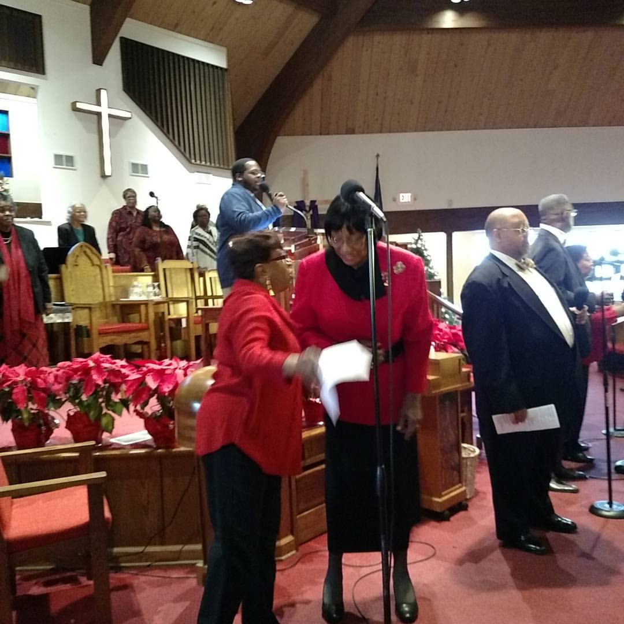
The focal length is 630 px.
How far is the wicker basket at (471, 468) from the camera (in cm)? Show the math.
Endpoints: (470, 444), (470, 499)
Physical span: about 26.1 cm
Span in pixels = 499 - 444 = 55 px
Distance = focal length * physical span / span in pixels = 630 * 26.1 / 55 = 299.0 cm
